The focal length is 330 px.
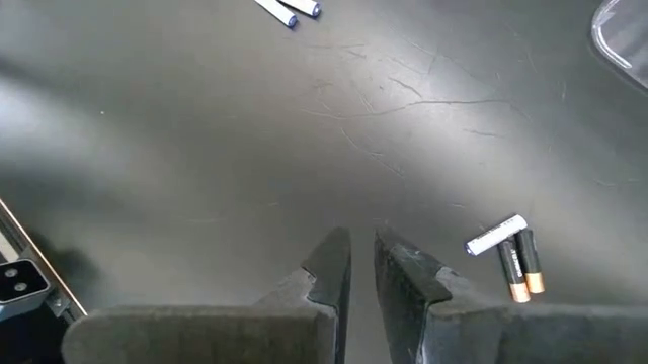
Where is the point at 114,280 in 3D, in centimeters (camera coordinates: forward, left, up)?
(32.3, 21.1, -9.4)

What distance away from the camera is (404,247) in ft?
0.28

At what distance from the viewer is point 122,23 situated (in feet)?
1.06

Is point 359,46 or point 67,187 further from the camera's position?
point 67,187

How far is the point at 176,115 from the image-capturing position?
0.31 meters

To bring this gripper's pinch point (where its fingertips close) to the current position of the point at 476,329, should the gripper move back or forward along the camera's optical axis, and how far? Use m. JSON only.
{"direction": "back", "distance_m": 0.063}

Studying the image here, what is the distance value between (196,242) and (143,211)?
65 millimetres

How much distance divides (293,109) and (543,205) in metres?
0.21

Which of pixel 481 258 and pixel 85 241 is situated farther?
pixel 85 241

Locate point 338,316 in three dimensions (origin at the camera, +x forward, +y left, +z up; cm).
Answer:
(6.8, -0.3, -2.7)

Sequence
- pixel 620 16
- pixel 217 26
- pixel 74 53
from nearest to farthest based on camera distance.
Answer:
pixel 620 16 < pixel 217 26 < pixel 74 53

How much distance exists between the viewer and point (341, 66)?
27.1 cm

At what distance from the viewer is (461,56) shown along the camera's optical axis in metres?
0.25

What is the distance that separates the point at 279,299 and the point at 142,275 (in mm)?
313

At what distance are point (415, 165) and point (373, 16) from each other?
0.13 metres

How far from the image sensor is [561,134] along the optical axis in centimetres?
23.3

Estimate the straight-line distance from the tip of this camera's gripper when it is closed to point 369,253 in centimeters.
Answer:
16.1

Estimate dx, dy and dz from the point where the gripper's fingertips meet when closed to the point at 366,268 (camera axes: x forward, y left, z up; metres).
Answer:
(0.156, -0.021, -0.048)

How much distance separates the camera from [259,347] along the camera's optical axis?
3.5 centimetres

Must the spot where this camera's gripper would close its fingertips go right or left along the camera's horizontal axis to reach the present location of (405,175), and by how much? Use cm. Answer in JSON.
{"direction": "right", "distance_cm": 5.2}

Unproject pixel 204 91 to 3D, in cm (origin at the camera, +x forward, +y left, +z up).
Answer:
(30.1, 11.3, 8.7)

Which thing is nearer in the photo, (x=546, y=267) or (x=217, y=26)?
(x=546, y=267)

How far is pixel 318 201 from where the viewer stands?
27.5 cm

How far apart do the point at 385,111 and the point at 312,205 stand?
0.10m

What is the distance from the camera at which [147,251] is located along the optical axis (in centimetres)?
31.4

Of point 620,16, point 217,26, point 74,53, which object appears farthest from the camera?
point 74,53

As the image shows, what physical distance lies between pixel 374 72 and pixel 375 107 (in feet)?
0.10
